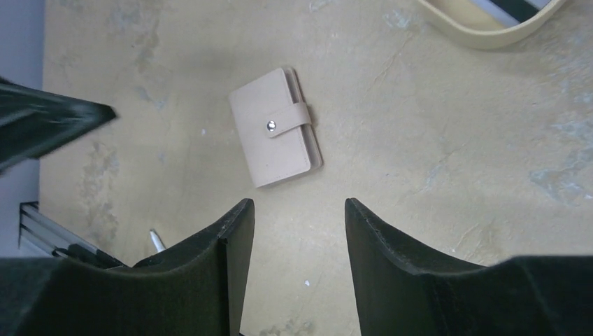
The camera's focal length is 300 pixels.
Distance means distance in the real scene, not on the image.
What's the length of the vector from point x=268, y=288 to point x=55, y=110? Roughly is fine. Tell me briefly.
Straight line: 10 inches.

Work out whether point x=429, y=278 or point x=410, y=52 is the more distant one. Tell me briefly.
Point x=410, y=52.

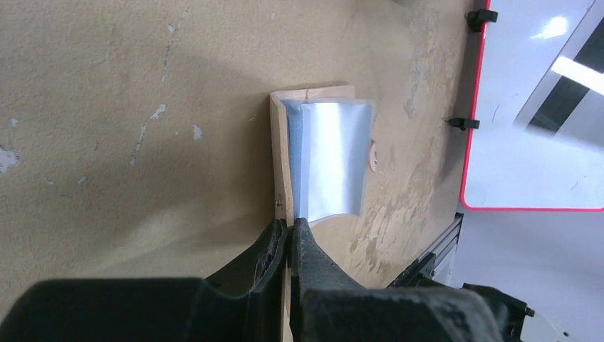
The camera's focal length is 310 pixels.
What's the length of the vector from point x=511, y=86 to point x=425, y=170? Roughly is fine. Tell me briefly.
Straight line: 7 inches.

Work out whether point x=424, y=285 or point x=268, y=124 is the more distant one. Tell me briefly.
Point x=424, y=285.

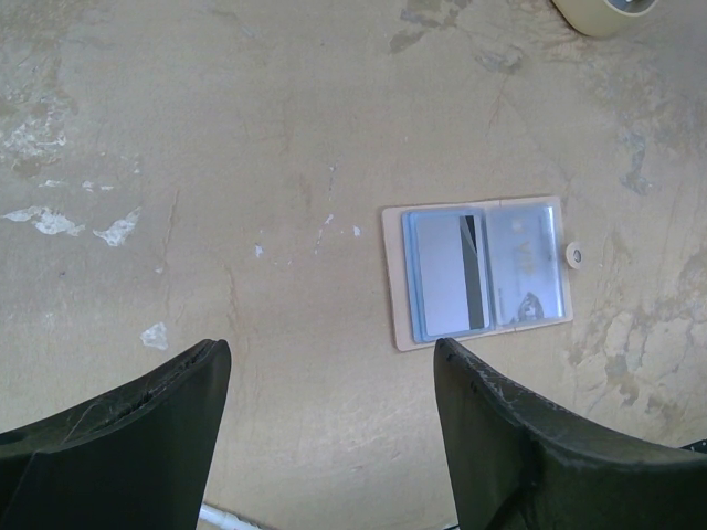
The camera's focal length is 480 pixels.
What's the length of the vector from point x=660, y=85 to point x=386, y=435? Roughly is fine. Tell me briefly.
Straight line: 16 inches.

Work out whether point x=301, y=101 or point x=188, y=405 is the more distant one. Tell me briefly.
Point x=301, y=101.

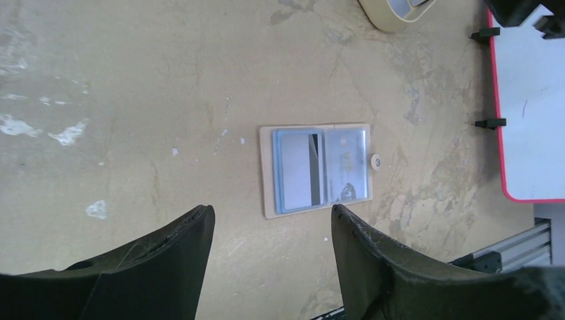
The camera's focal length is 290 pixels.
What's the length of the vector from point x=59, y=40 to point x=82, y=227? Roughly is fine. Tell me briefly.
Straight line: 6 inches.

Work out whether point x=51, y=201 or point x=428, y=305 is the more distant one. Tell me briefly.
Point x=51, y=201.

